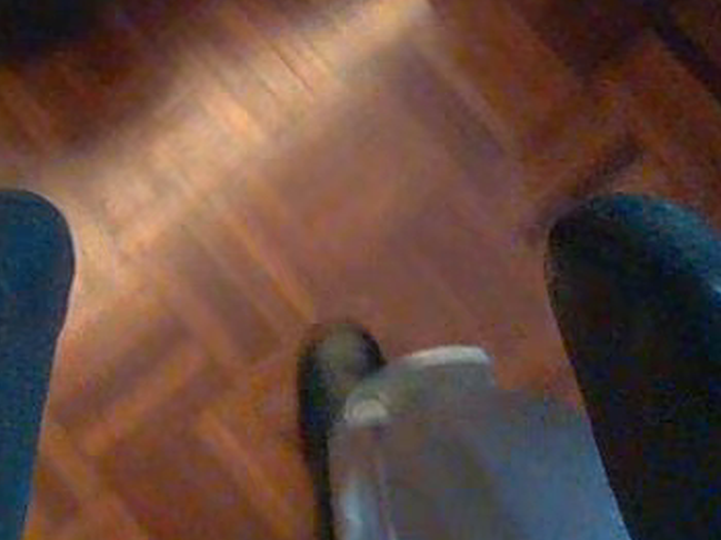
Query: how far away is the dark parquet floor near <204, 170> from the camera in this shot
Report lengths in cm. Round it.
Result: Looking through the camera, the dark parquet floor near <204, 170> is about 62 centimetres away.
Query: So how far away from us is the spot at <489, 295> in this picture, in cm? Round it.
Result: The distance between the lens and the spot at <489, 295> is 65 centimetres.
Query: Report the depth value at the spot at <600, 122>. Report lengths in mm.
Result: From where the picture was taken, the spot at <600, 122> is about 664 millimetres away.
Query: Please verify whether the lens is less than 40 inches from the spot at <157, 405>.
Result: Yes
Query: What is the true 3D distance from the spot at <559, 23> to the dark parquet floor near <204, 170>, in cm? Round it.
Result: A string stretched from the spot at <559, 23> to the dark parquet floor near <204, 170> would measure 30 centimetres.
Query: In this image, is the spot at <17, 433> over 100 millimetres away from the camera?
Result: No
